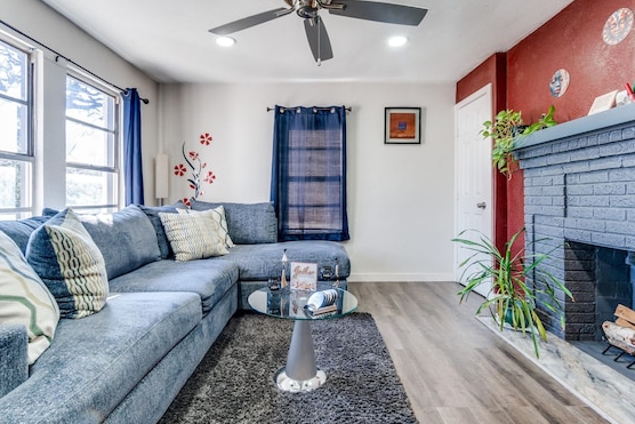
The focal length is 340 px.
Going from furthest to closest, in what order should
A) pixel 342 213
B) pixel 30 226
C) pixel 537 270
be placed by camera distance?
pixel 342 213, pixel 537 270, pixel 30 226

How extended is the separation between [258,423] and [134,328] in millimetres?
680

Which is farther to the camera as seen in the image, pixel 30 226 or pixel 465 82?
pixel 465 82

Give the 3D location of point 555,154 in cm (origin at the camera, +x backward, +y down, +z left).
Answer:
(-231, -39, -162)

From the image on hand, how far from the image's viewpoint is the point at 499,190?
10.3 ft

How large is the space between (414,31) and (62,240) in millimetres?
2708

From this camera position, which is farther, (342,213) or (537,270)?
(342,213)

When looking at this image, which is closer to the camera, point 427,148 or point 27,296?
point 27,296

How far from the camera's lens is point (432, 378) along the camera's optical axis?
1.92m

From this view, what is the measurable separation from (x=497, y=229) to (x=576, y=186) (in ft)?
3.28

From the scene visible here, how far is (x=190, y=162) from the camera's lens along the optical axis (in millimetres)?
4018

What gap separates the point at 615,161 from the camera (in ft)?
6.20

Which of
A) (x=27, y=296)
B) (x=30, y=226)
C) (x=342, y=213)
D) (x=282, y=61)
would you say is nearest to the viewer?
(x=27, y=296)

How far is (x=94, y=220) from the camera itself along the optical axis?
216cm

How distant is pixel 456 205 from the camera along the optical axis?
397 cm

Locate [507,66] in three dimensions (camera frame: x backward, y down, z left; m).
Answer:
(-3.09, -1.34, -1.75)

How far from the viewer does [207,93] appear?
3.97 m

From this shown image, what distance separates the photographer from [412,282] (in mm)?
3959

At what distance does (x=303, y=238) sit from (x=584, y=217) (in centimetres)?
258

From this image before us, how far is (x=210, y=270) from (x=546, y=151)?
2505 millimetres

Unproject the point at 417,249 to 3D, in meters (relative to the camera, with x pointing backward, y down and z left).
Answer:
(-4.04, 0.44, -1.18)

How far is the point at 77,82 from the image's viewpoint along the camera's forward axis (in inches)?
109

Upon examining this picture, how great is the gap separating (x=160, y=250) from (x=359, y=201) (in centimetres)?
221
